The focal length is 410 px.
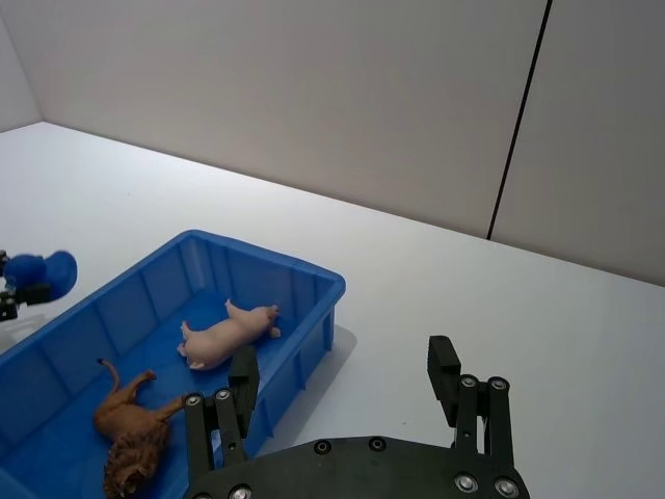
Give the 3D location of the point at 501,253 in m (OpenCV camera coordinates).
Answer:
(0.210, 0.004, 0.501)

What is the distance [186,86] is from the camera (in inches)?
25.91

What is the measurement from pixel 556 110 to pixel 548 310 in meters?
0.208

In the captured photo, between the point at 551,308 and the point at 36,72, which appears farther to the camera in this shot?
the point at 36,72

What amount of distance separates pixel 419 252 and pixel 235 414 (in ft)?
1.287

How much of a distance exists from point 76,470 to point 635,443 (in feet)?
1.337

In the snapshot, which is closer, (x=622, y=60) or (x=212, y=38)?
(x=622, y=60)

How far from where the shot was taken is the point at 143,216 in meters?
0.576

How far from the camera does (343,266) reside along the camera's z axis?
1.587 feet

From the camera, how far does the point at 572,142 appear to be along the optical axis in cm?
43.0

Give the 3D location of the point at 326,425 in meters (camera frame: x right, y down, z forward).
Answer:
(-0.002, 0.136, 0.315)

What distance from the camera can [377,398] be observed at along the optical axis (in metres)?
0.337

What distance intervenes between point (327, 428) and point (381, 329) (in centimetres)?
11.8

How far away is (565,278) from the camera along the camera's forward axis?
46.1 centimetres

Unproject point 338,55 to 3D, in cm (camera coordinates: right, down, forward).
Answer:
(1.0, -24.4, 51.1)

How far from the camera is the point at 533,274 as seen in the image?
46.7 cm

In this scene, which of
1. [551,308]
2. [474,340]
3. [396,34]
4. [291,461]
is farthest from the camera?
[396,34]

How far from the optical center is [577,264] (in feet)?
1.576

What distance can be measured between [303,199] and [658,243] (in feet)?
1.431

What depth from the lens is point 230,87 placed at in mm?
620

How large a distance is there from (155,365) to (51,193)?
1.428ft

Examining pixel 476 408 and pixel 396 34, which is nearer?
pixel 476 408

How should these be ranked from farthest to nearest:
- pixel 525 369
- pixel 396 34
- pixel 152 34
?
pixel 152 34 > pixel 396 34 > pixel 525 369
